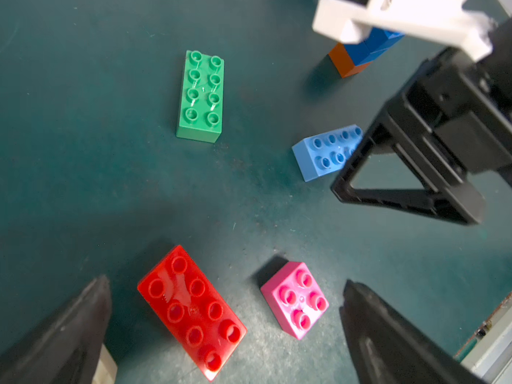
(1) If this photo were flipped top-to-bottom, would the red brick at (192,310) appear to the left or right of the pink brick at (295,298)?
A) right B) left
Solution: B
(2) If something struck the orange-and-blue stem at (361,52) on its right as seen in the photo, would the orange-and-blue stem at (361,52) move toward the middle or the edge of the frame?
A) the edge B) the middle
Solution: B
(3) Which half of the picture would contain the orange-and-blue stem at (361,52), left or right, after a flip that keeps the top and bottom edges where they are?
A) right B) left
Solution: B
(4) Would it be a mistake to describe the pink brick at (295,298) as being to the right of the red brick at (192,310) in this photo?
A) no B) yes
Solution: A
